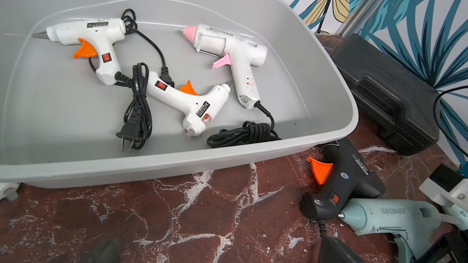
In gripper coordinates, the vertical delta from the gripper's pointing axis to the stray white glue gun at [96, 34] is 6.1 cm up.
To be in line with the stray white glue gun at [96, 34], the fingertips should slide 17.2 cm to the left.
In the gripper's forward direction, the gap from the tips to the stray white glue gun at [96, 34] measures 25.9 cm.
